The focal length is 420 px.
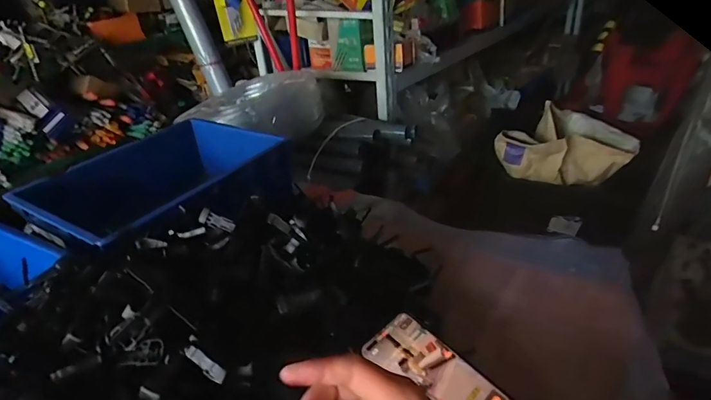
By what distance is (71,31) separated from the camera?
5.009ft

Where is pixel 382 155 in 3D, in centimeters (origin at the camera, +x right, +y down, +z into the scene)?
(7.3, -11.7, 111.1)

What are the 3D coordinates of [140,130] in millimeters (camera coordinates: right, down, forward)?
(-894, -290, 1730)

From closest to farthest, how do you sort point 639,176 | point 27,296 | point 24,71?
1. point 27,296
2. point 639,176
3. point 24,71

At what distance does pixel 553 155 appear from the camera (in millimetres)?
1091

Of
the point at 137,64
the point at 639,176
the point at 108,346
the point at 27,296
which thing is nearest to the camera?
the point at 108,346

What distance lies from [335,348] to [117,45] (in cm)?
182.4

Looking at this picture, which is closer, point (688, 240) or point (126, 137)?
point (688, 240)

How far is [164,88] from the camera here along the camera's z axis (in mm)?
1926

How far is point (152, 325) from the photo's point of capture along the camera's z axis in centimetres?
36.1

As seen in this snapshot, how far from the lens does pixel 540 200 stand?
46.81 inches

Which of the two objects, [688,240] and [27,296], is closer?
[27,296]

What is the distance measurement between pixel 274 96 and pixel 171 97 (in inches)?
42.75

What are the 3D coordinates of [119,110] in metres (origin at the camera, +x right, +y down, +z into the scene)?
(-0.950, -0.359, 1.678)

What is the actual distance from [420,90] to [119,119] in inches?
48.21

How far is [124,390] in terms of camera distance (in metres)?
0.347

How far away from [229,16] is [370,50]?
42.4 centimetres

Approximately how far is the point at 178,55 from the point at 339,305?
1846 millimetres

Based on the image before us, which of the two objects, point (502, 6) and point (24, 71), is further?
point (502, 6)

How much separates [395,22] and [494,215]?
0.617 m

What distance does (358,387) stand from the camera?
256mm

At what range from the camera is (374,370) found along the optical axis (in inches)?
10.16

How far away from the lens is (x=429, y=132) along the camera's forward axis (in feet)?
4.212
